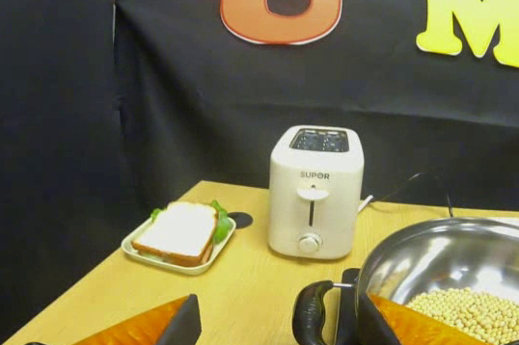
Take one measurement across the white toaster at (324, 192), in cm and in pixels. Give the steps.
Real size ≈ 11.4 cm
Edges: (269, 187), (360, 196)
Size in the image = sqrt((360 - 269)^2 + (196 - 187)^2) = 91 px
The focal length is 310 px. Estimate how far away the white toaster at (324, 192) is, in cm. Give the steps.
Depth = focal length * real size / size in the image = 310 * 11.4 / 91 = 38.8 cm
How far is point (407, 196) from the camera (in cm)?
69.1
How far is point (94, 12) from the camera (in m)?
0.530
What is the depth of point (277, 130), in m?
0.675
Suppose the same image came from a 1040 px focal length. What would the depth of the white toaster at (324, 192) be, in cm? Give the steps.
Depth = focal length * real size / size in the image = 1040 * 11.4 / 91 = 130.3 cm
